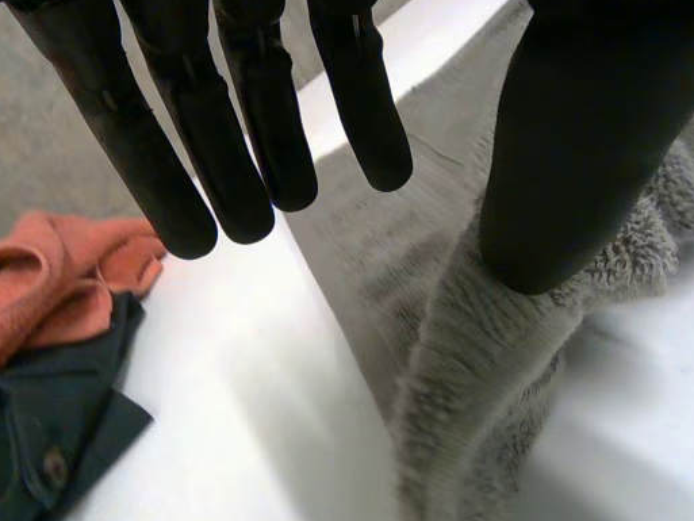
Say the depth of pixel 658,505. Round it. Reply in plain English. Estimated at 5in.
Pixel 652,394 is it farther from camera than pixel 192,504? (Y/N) N
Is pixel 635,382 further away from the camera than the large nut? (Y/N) I don't see any large nut in this image.
